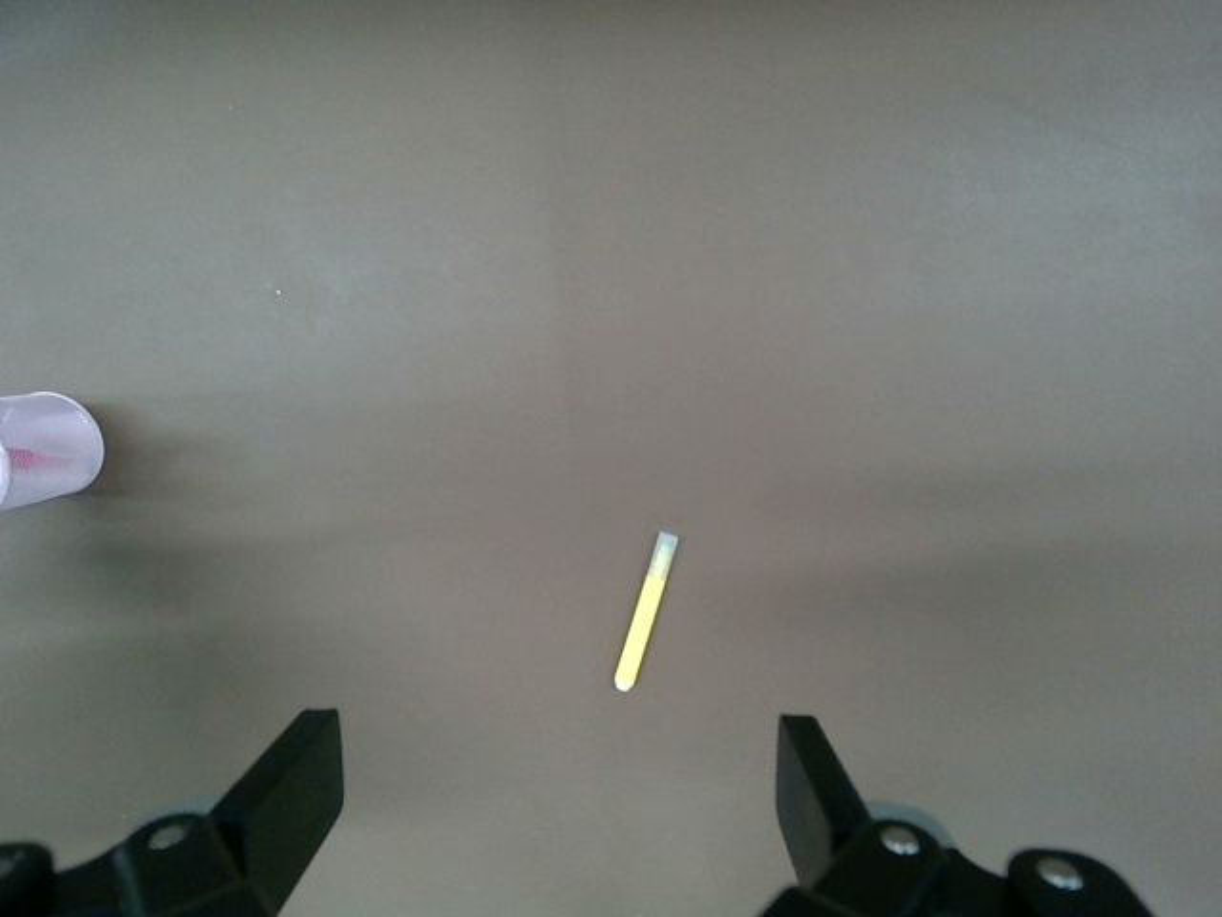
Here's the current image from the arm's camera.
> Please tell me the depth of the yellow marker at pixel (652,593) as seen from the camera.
0.584 m from the camera.
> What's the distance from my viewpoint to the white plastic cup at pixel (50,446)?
Estimated at 0.521 m.
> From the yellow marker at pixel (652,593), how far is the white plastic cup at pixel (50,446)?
It's about 0.450 m.
